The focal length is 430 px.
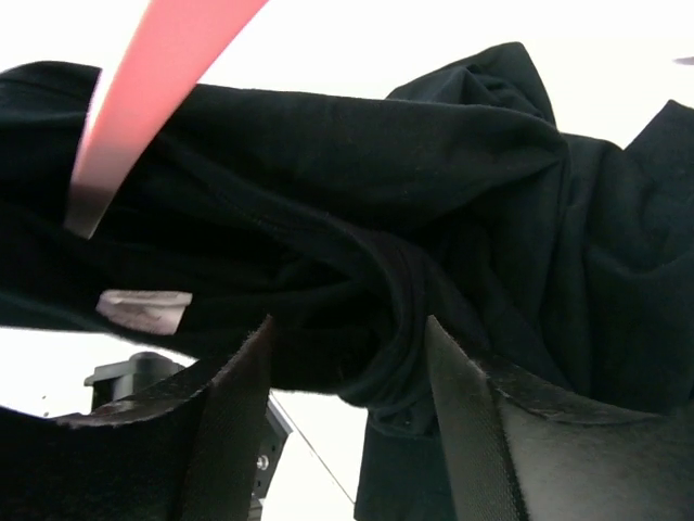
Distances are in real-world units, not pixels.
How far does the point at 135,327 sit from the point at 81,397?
30.8 cm

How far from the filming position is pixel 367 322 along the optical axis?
0.536 feet

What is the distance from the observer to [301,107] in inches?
5.82

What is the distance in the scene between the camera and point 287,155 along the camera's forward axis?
15.0cm

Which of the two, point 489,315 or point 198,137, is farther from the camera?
point 489,315

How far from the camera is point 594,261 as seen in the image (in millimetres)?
202

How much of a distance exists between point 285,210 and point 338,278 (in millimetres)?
34

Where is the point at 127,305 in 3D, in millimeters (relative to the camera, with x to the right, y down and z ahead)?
(-75, 13, 139)

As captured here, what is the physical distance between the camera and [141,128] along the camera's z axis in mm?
108

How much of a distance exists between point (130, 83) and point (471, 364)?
0.317 feet

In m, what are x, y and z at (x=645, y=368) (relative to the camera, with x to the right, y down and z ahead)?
(0.127, 0.044, 0.184)

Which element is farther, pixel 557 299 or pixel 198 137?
pixel 557 299

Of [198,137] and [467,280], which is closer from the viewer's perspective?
[198,137]

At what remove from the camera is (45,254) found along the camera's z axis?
133mm

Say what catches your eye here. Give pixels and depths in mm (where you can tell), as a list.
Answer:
- white label [143,308]: 140 mm
- shirt [380,163]: 157 mm
- hanger [141,98]

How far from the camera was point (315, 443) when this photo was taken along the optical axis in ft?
1.264

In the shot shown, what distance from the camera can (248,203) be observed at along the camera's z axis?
0.475ft

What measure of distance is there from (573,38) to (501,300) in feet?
0.664
